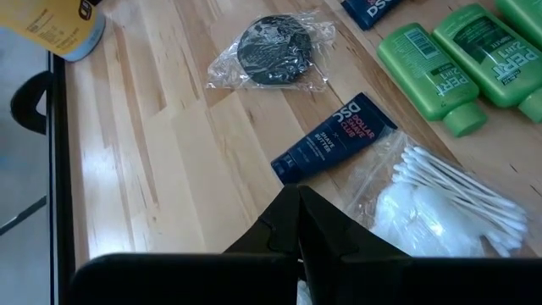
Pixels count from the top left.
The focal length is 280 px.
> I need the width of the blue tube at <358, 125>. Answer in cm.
3.5 centimeters, roughly.
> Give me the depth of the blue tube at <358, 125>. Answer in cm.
Somewhere near 22.6 centimeters.
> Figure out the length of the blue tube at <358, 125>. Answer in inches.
I'd guess 4.0 inches.
